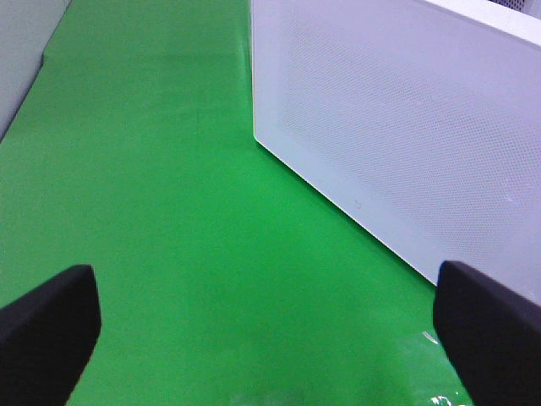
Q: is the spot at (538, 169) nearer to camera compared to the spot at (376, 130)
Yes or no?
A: yes
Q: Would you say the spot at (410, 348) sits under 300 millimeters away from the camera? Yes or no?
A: no
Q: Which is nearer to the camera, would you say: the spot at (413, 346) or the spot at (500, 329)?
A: the spot at (500, 329)
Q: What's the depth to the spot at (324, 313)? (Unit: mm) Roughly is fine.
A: ~401 millimeters
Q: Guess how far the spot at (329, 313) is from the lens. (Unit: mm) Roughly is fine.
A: ~401 millimeters
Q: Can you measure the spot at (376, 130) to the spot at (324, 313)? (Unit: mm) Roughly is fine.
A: ~179 millimeters
